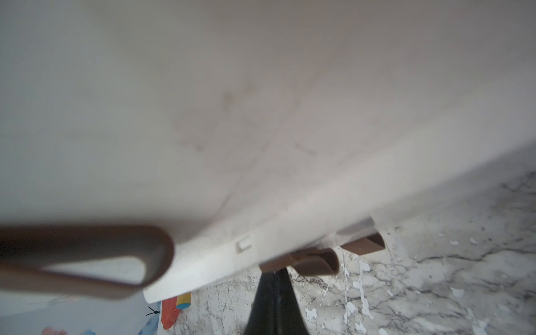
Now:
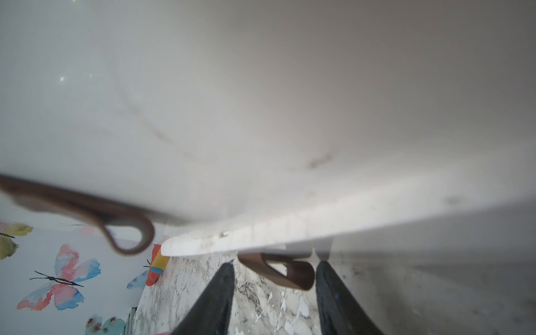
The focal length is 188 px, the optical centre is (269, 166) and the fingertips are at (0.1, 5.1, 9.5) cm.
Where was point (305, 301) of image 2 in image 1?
[364, 261]
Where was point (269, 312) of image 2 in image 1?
[335, 282]
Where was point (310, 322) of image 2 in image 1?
[373, 273]
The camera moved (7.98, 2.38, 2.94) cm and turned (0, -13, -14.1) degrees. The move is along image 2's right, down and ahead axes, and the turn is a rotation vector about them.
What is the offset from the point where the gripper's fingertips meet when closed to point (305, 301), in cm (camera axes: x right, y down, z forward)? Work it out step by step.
In image 1: (364, 261)
Lens distortion: small
Corrected for the turn = (364, 261) rotated by (0, 13, 14.1) degrees = (393, 303)
Shift in x = 393 − 305 = 88 px
Pixels from centre = 393 − 269 = 124 px
Depth = (focal length × move right − pixels from centre × move ahead) ÷ shift = (188 × 7.98 − 124 × 2.94) ÷ 88 = (1500.24 − 364.56) ÷ 88 = 1135.68 ÷ 88 = 12.9 cm
Right of the camera ≈ 2.5 cm
Down from the camera ≈ 8.6 cm
From the fingertips = (right, down, depth) − fingertips = (2.5, 8.6, 12.9) − (0.1, 5.1, 9.5) = (2.4, 3.5, 3.4) cm
Would closing now pinch that exact spot? no
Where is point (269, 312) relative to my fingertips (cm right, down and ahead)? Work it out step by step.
In image 1: (335, 282)
Lens distortion: small
Corrected for the turn = (335, 282) rotated by (0, 13, 14.1) degrees = (352, 312)
Shift in x = 352 − 269 = 83 px
Pixels from centre = 352 − 269 = 83 px
Depth = (focal length × move right − pixels from centre × move ahead) ÷ shift = (188 × 7.98 − 83 × 2.94) ÷ 83 = (1500.24 − 244.02) ÷ 83 = 1256.22 ÷ 83 = 15.1 cm
Right of the camera ≈ 0.0 cm
Down from the camera ≈ 10.9 cm
From the fingertips = (right, down, depth) − fingertips = (0.0, 10.9, 15.1) − (0.1, 5.1, 9.5) = (-0.1, 5.8, 5.6) cm
Would closing now pinch that exact spot? no
